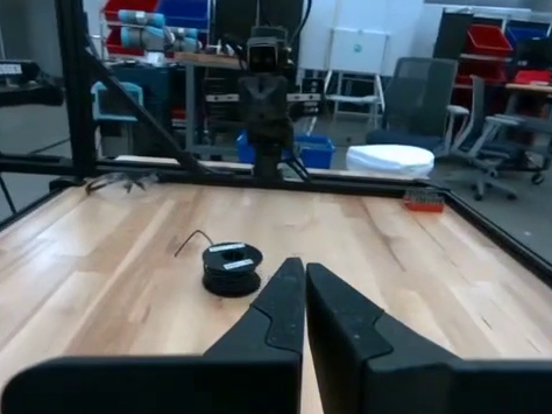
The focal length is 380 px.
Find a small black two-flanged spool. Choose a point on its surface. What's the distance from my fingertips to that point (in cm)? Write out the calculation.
Where the fingertips would meet: pixel (306, 276), depth ≈ 10.9 cm
Small black two-flanged spool: pixel (233, 258), depth ≈ 42.3 cm
Forward = object depth − fingertip depth = 42.3 − 10.9 = 31.4 cm
Right of the fingertips ≈ -5.1 cm
Down from the fingertips ≈ 3.3 cm
Total distance = √(forward² + right² + down²) = √(31.4² + (-5.1)² + 3.3²) = 32.0 cm
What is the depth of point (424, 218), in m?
0.664
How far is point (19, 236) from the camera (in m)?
0.496
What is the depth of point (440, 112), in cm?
287.1
